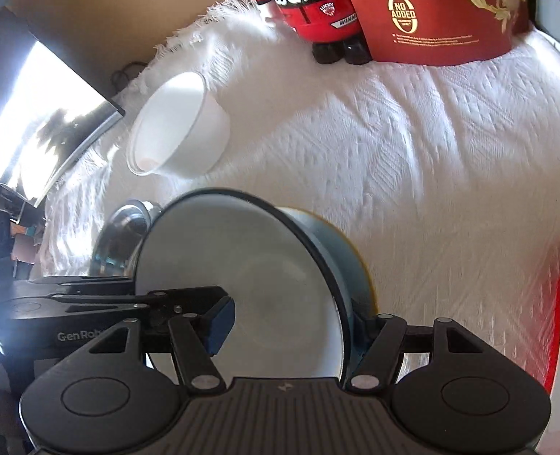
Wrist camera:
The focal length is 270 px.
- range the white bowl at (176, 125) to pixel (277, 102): 6.2 inches
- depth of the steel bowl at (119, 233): 13.1 inches
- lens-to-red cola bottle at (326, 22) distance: 8.7 inches
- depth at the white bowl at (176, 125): 14.2 inches
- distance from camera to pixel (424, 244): 7.4 inches
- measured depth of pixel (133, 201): 11.7 inches
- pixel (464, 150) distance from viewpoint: 7.5 inches
